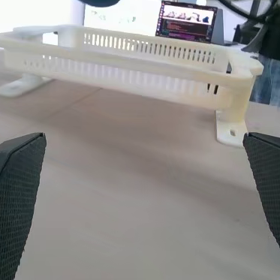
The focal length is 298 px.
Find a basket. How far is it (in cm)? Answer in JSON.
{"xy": [134, 63], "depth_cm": 34.9}
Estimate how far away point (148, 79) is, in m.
0.355
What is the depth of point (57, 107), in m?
0.472
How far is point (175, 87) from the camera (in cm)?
35.1
